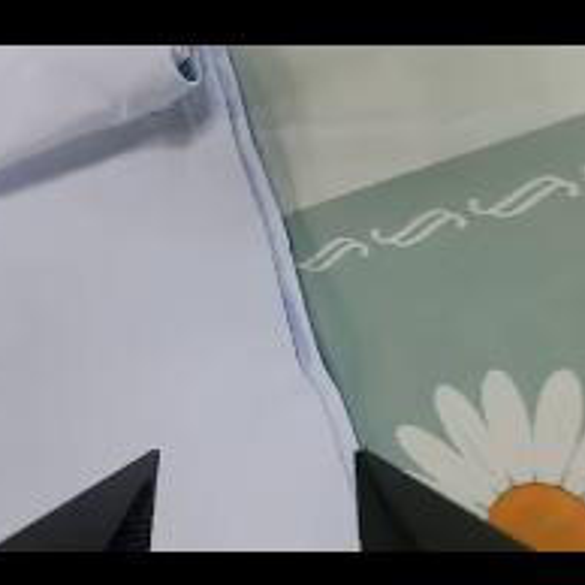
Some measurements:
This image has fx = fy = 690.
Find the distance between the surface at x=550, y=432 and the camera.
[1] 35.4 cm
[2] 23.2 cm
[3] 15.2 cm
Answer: 2
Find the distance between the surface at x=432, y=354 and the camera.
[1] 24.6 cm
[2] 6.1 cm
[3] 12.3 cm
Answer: 1
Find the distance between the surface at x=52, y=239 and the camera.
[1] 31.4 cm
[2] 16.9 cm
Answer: 1
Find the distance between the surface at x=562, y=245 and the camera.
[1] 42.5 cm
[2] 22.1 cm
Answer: 2
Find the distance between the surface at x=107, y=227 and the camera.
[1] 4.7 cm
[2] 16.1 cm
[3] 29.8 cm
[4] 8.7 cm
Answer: 3
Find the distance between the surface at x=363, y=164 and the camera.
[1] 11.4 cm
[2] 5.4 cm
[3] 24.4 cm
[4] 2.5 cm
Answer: 3
